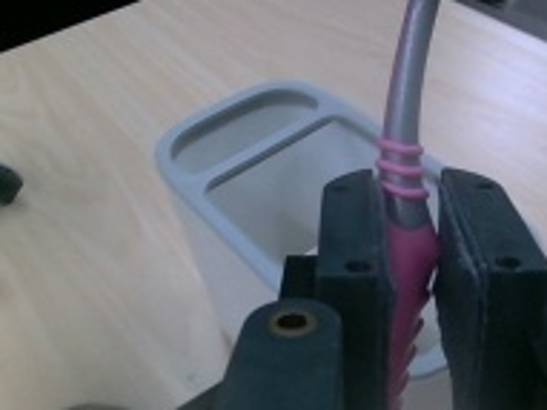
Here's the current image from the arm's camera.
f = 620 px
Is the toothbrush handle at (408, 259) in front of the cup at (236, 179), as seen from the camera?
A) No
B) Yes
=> B
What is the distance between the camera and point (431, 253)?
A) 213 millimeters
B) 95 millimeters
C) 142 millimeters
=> B
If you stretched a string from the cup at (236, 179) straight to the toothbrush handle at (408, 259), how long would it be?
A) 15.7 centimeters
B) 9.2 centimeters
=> A
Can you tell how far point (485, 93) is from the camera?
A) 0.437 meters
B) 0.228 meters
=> A
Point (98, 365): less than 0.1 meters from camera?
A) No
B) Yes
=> A
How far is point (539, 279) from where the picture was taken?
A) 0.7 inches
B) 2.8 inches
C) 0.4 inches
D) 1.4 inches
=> B
